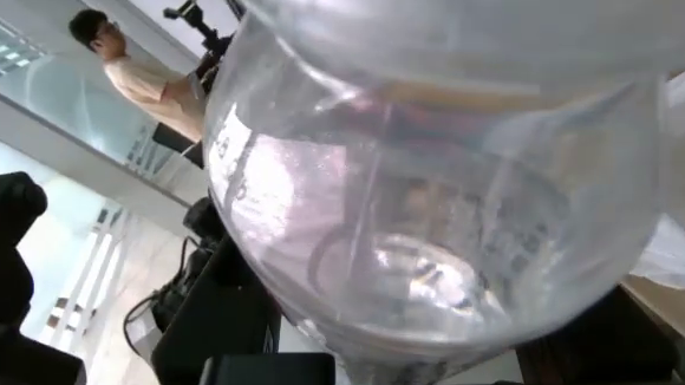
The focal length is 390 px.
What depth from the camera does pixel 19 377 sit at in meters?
0.252

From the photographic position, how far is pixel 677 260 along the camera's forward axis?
1.508 feet

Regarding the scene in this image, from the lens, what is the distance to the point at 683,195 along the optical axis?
1.660 feet

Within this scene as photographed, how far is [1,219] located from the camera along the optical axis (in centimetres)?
22.0

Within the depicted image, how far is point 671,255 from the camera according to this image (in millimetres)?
460
